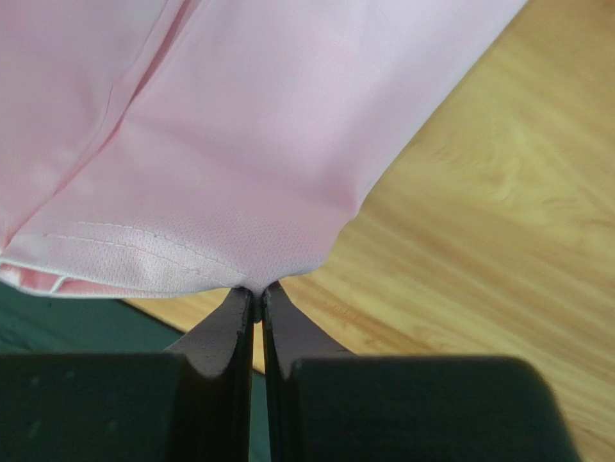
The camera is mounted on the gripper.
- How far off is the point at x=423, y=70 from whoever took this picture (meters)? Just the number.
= 0.205
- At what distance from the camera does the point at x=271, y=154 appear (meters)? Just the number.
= 0.210
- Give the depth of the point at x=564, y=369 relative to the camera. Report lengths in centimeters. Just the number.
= 27.4
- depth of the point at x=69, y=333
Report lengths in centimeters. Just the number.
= 23.9
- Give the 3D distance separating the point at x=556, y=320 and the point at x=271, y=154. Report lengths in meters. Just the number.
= 0.197
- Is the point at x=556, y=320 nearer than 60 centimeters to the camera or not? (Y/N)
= Y
